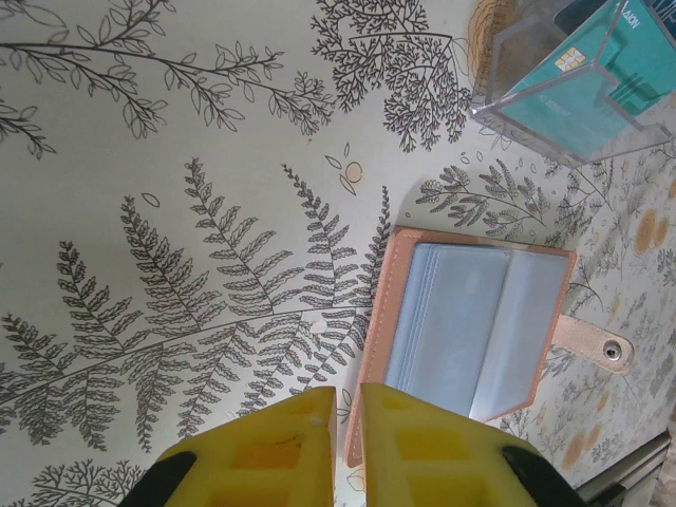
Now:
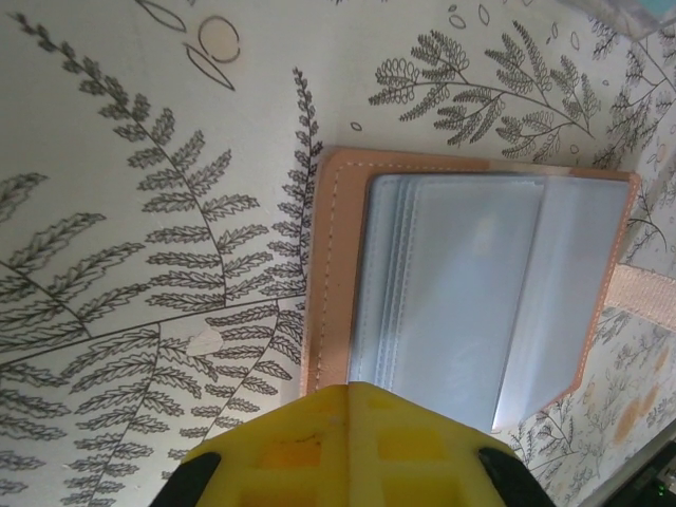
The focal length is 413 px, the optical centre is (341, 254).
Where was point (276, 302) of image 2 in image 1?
[355, 309]
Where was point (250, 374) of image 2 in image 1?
[336, 350]
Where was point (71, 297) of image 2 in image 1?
[270, 291]
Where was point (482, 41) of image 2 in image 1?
[477, 170]
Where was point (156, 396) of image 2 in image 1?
[292, 353]
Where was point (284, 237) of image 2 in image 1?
[365, 272]
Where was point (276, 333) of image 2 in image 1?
[352, 327]
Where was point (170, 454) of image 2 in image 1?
[290, 390]
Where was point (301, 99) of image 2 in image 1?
[384, 200]
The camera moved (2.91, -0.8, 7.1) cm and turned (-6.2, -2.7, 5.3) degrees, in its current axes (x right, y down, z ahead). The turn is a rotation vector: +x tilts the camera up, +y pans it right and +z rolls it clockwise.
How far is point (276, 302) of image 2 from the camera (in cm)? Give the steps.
Match in image 1: (355, 309)
Lens distortion: small
Without the rotation = (355, 309) rotated by (6.2, 2.7, -5.3) degrees = (377, 262)
Shift in x = 377 − 276 = 101 px
Pixels from centre = 377 − 341 = 36 px
Depth = (focal length × move right − pixels from centre × move ahead) / shift = (413 × 2.91 − 36 × 7.1) / 101 = (1201.83 − 255.6) / 101 = 946.23 / 101 = 9.4 cm
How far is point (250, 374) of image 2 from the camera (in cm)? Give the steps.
Match in image 1: (336, 350)
Lens distortion: small
Without the rotation = (336, 350) rotated by (6.2, 2.7, -5.3) degrees = (362, 303)
Shift in x = 362 − 250 = 112 px
Pixels from centre = 362 − 341 = 21 px
Depth = (focal length × move right − pixels from centre × move ahead) / shift = (413 × 2.91 − 21 × 7.1) / 112 = (1201.83 − 149.1) / 112 = 1052.73 / 112 = 9.4 cm
